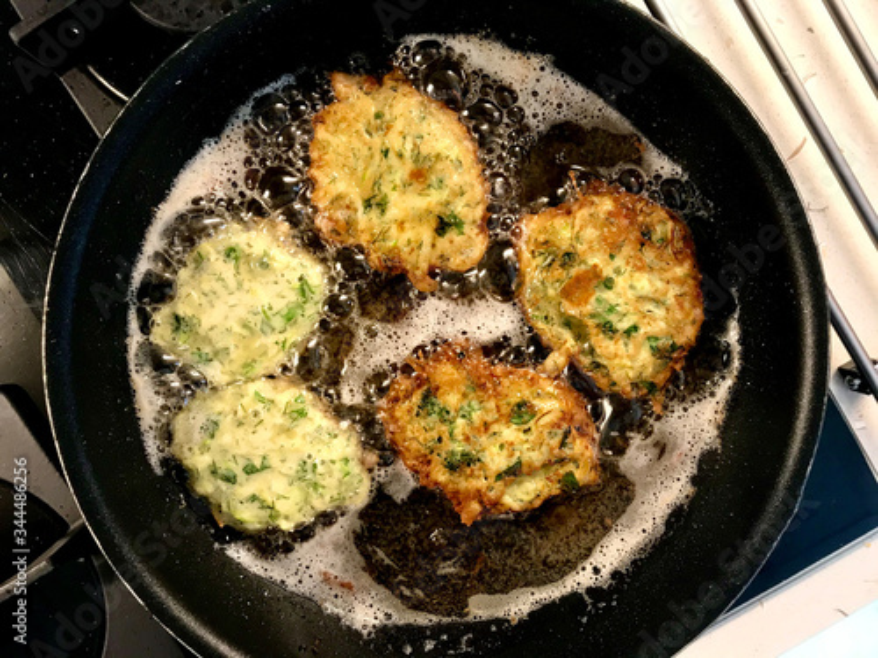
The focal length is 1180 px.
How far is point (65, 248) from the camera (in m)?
0.382
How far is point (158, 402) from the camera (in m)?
0.423
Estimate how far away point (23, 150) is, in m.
0.422
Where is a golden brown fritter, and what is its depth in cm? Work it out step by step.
Pixel: (611, 288)
Edges: (566, 204), (659, 409)
Size in the image = sqrt((659 - 566)^2 + (409 - 204)^2) = 225 px
True size: about 8.0 cm
Distance from the camera = focal length * true size / size in the image = 1180 * 8.0 / 225 = 42.0 cm
